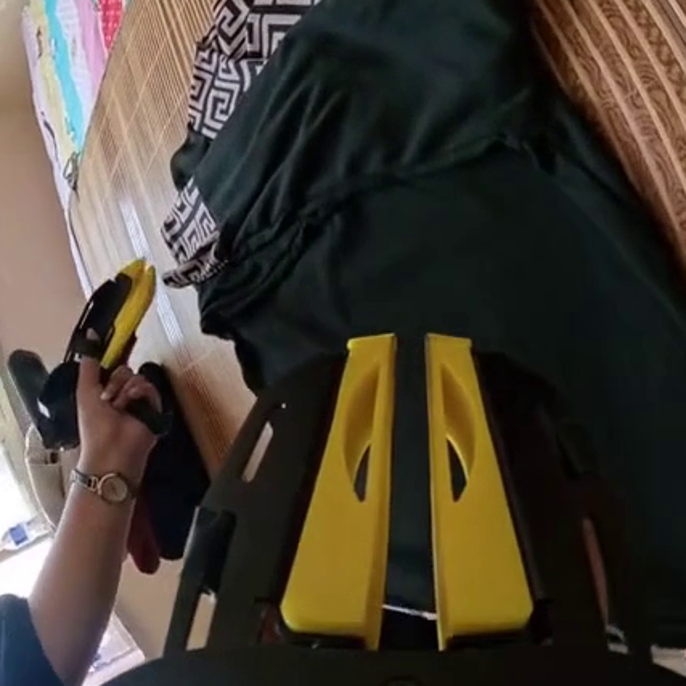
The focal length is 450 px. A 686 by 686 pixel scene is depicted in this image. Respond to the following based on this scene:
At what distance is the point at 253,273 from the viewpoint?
437 millimetres

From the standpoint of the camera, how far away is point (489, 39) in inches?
8.20

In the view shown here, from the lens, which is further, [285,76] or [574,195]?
[285,76]

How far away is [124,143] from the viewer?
65.1cm

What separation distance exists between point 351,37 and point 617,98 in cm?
18.2

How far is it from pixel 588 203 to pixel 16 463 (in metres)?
1.84

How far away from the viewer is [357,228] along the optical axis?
0.34 m

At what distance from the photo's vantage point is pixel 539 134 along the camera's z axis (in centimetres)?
22.0

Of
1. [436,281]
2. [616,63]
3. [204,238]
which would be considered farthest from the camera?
[204,238]

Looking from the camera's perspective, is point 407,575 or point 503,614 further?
point 407,575

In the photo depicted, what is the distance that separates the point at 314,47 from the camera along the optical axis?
0.29 metres

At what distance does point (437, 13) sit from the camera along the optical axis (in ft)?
0.73

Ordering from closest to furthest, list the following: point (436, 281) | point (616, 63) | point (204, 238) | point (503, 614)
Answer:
1. point (503, 614)
2. point (616, 63)
3. point (436, 281)
4. point (204, 238)

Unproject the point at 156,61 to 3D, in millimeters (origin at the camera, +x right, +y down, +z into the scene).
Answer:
(-254, -367, 504)

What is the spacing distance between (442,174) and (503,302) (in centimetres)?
9.3

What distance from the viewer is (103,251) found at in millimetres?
880

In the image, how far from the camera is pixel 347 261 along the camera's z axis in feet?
1.16

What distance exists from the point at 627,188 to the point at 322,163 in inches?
8.50

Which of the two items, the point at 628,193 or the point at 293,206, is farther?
the point at 293,206

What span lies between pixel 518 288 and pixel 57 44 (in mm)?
1229

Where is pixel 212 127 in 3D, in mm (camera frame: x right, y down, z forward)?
(-138, -220, 426)

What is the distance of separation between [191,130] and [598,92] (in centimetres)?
40.7

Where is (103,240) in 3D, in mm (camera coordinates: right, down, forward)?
(-504, -213, 862)
